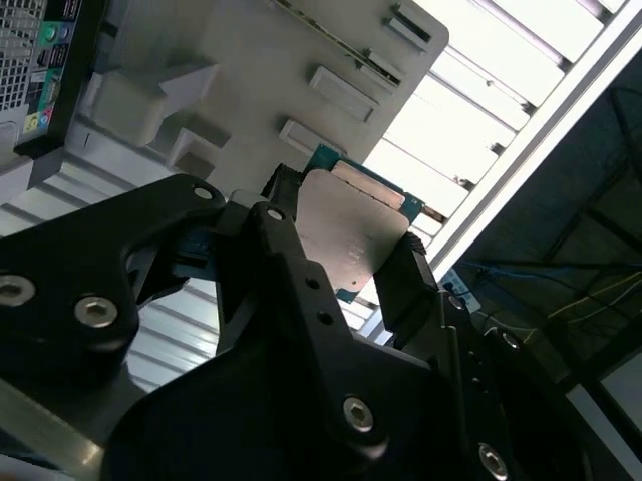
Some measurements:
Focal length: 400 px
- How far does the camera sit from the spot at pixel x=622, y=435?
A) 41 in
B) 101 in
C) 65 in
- A
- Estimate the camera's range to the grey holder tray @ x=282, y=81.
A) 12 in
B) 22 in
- A
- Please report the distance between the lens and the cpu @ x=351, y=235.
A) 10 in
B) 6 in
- B
